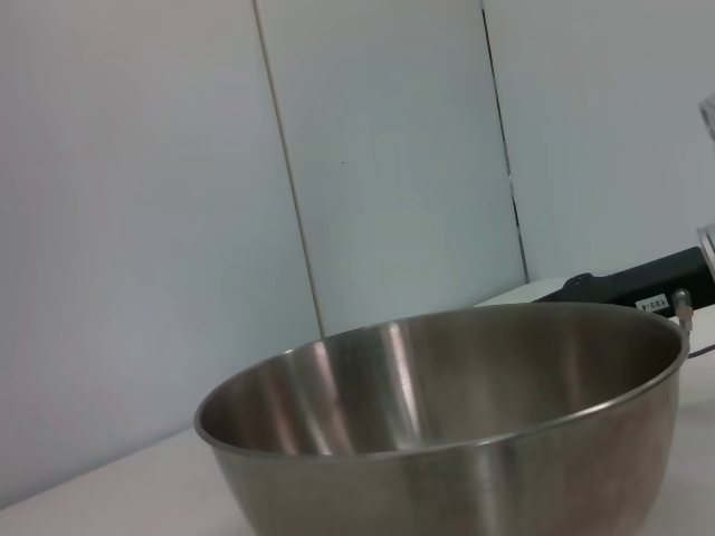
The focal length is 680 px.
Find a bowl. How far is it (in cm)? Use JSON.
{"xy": [447, 448], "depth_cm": 19.9}
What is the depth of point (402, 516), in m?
0.207
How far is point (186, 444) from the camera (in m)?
0.555
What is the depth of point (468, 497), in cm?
20.4
